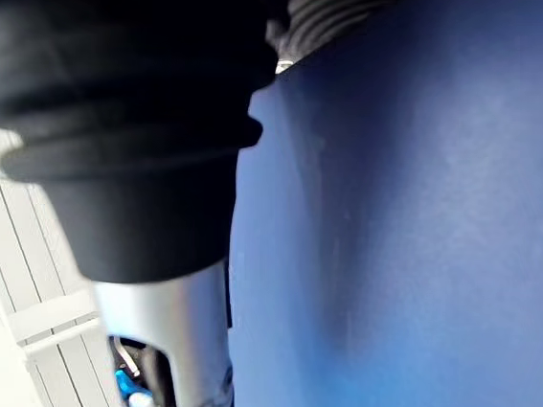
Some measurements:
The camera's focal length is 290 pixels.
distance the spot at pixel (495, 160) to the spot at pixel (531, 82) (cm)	2.6
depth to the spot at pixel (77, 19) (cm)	7.3
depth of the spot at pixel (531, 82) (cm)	9.3
